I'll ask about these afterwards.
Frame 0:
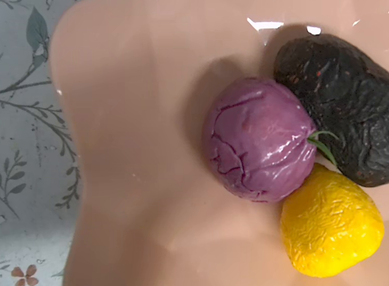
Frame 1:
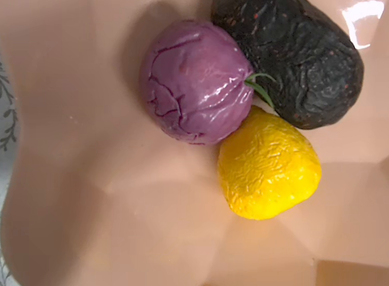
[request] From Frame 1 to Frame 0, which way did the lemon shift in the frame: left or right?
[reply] Right.
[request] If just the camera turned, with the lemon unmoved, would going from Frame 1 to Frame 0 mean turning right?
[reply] No.
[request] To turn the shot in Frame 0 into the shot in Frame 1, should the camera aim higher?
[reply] No.
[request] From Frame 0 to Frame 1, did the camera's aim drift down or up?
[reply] Down.
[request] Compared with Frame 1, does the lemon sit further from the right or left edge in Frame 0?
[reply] Left.
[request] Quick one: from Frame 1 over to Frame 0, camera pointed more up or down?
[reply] Up.
